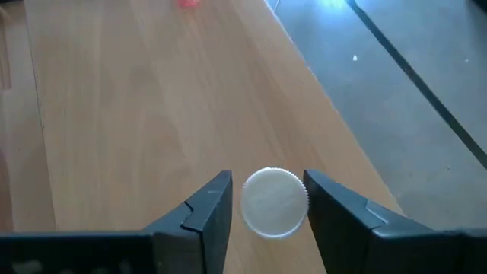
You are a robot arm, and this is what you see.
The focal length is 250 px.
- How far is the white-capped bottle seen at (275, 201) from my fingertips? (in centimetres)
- about 1.7 cm
